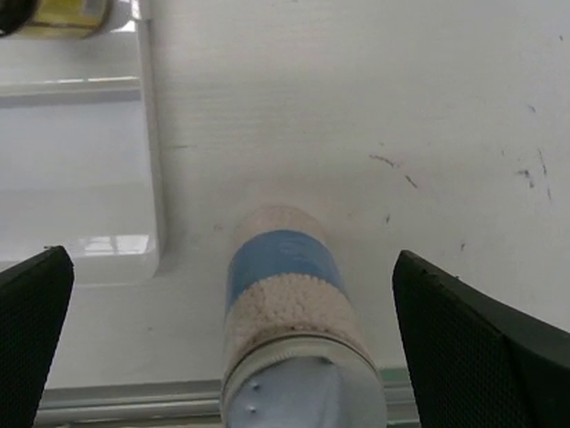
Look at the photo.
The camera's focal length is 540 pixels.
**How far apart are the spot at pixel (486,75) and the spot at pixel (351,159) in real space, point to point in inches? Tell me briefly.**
About 3.4 inches.

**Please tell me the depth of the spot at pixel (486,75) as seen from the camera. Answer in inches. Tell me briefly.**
The camera is 11.9 inches from the spot at pixel (486,75).

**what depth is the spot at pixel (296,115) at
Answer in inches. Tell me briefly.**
Around 11.9 inches.

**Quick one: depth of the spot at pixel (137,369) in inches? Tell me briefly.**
About 13.7 inches.

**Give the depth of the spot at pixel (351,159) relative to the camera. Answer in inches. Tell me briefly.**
The depth is 12.3 inches.

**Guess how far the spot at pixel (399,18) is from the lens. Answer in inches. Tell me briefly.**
I'd estimate 11.4 inches.

